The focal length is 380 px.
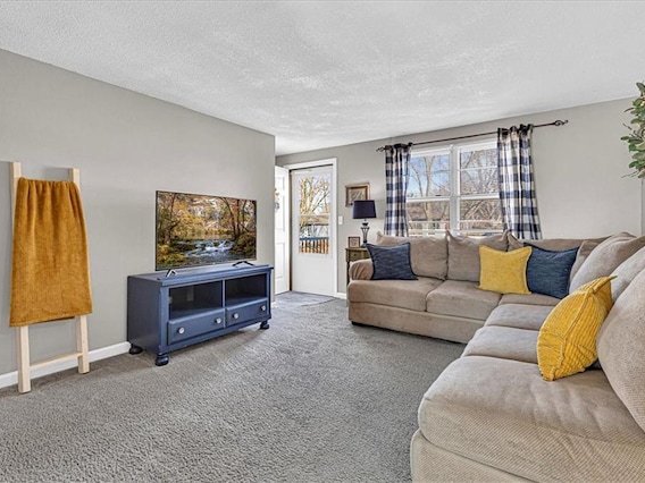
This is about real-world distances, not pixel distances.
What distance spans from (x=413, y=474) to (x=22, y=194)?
9.53ft

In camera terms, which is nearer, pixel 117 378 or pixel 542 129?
pixel 117 378

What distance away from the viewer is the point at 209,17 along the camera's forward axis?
7.34 feet

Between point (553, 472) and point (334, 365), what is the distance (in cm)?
186

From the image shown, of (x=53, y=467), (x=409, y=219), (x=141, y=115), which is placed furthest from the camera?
(x=409, y=219)

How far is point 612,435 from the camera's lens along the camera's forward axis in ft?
3.94

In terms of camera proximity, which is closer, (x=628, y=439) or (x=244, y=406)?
(x=628, y=439)

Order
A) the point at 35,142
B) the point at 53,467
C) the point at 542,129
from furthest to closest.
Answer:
the point at 542,129, the point at 35,142, the point at 53,467

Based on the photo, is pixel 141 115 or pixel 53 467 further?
pixel 141 115

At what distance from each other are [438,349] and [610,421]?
2.09m

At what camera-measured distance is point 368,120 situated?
427 centimetres

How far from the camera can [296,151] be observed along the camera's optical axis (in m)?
5.89

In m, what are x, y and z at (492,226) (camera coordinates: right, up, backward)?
(1.98, 0.18, -4.46)

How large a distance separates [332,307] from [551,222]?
8.80 ft

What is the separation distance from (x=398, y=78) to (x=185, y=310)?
8.83 feet

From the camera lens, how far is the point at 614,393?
138cm

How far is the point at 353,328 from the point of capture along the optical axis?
3.98m

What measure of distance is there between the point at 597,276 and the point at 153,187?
349cm

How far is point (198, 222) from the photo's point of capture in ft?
12.6

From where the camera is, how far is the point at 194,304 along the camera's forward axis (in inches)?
143

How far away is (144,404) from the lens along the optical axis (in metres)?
2.37

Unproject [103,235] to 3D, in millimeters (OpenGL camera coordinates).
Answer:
(-1818, 52, -3151)

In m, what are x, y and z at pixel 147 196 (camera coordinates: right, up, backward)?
(-1.59, 0.41, -3.45)
